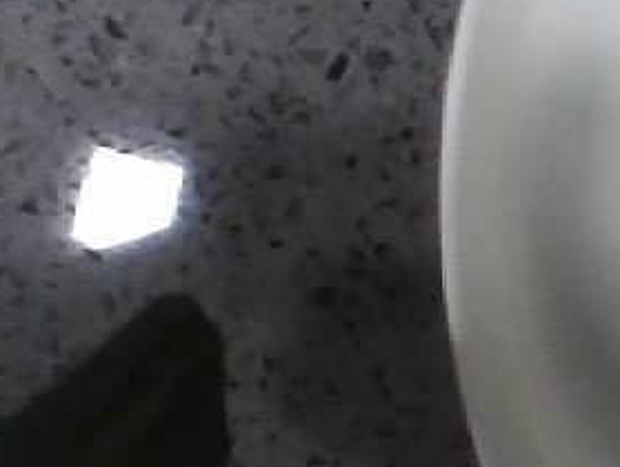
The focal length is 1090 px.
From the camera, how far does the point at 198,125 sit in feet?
0.433

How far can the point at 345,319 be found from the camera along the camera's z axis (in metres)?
0.134

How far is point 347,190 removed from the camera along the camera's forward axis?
0.431 feet

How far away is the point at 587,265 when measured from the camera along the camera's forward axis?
130mm

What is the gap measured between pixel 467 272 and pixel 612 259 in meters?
0.018

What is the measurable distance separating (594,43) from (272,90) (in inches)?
1.51

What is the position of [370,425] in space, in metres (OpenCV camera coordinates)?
(0.007, 0.023, 0.137)

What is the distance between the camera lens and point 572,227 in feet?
0.423

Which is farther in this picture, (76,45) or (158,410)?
(76,45)

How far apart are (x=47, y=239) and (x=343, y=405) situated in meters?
0.041

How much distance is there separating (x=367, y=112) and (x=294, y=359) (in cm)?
3.1

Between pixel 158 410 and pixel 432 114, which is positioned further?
pixel 432 114

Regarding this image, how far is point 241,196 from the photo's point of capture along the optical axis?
0.436 feet

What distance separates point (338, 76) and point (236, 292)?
0.095ft

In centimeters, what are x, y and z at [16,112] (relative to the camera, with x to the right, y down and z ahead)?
(-3.4, -1.5, 13.4)

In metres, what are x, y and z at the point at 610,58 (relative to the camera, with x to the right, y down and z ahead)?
(0.035, -0.020, 0.122)

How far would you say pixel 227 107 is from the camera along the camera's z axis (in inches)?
5.16

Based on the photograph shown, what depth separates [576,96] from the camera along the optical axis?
123mm

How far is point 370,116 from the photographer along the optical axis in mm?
129
